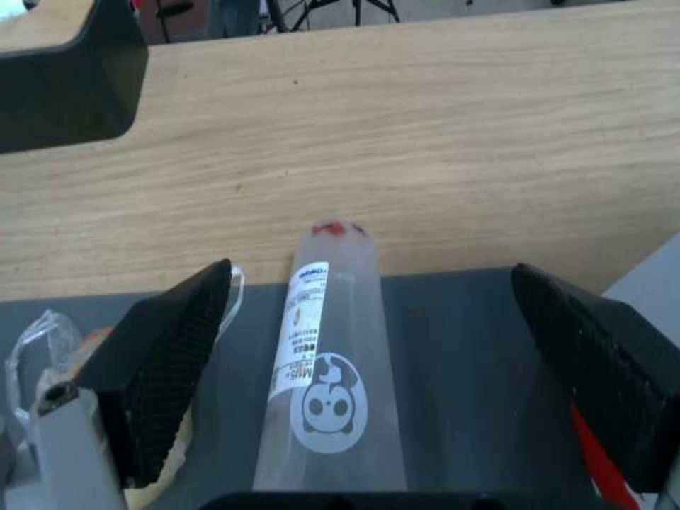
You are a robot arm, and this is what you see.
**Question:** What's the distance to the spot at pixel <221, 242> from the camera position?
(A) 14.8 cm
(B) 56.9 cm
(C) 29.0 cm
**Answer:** C

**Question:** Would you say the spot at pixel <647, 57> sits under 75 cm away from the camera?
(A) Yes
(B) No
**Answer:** A

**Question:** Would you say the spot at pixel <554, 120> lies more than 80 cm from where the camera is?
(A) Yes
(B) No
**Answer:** B

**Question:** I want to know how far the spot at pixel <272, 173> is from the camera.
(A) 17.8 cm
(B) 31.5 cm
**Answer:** B

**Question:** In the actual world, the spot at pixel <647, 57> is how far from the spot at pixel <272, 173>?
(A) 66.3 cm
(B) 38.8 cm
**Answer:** B

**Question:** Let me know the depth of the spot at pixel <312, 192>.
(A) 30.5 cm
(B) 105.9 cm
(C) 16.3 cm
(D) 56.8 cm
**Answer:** A

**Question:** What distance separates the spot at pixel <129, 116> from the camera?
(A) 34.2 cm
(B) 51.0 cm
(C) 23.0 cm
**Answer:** A

